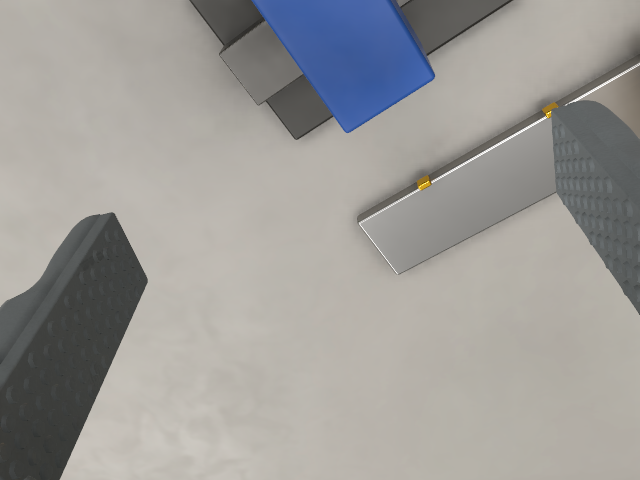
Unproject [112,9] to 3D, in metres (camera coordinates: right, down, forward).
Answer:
(-0.112, -0.124, 0.324)

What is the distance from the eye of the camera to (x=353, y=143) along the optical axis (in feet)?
1.19

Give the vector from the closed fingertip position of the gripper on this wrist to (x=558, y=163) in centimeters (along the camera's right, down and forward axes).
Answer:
(5.1, -0.8, -1.1)

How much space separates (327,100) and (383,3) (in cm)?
4.4

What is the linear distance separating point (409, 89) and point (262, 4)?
0.07 meters

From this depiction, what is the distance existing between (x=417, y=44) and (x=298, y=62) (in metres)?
0.05

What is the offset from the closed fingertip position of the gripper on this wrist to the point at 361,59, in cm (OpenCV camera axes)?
(1.4, -6.4, 9.9)

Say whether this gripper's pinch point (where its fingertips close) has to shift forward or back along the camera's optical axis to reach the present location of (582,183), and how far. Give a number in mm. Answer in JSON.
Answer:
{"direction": "back", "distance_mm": 27}

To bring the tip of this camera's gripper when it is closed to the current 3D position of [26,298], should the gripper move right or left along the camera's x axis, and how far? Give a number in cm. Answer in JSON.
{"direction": "left", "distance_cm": 6.1}

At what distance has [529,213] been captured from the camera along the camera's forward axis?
1.256 ft

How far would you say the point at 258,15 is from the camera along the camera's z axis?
1.036ft

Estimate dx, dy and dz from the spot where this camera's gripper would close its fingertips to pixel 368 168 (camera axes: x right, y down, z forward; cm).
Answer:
(2.7, -3.5, 22.4)

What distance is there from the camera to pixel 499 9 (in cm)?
31.8

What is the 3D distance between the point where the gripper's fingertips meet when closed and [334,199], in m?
0.24

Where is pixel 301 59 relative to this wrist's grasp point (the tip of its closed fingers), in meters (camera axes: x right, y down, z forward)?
(-0.010, -0.065, 0.100)

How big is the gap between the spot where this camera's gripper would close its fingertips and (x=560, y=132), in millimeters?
53

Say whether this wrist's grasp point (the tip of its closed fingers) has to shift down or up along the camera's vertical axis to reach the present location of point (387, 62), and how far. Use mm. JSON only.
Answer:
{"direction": "up", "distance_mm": 63}

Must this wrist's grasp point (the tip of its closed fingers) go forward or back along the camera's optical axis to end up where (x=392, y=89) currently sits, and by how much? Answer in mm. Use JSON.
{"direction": "forward", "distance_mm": 105}

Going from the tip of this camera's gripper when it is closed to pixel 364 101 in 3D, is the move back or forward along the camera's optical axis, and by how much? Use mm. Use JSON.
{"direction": "forward", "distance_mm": 108}

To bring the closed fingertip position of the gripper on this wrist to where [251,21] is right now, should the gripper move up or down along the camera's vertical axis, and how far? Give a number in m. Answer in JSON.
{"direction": "up", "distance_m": 0.106}
